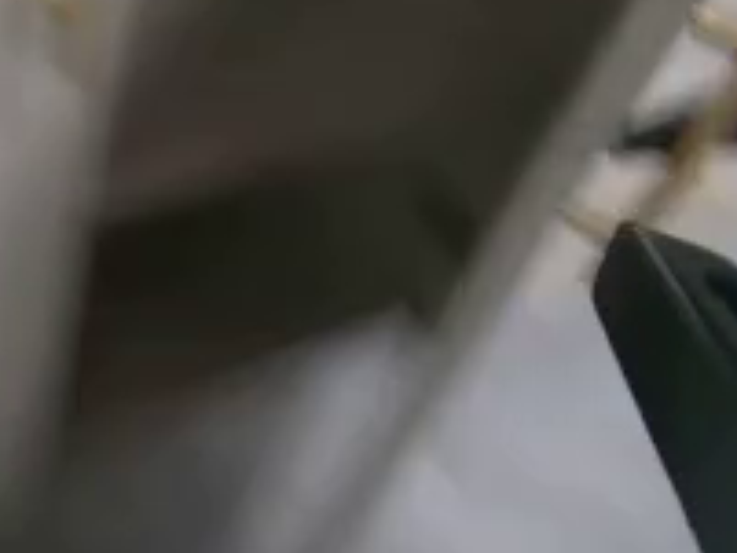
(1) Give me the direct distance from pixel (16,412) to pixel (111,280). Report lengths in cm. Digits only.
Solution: 12.2
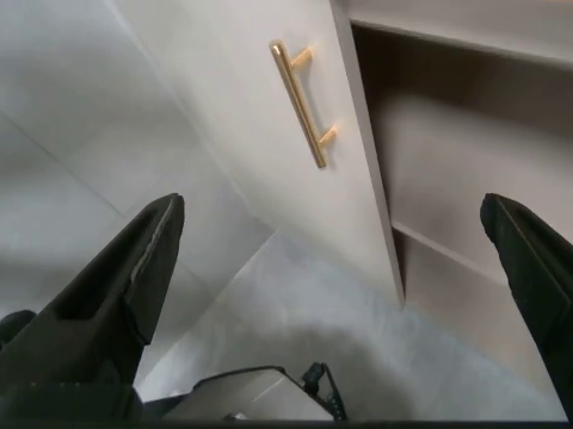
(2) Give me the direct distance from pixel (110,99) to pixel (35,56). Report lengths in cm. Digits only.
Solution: 11.7
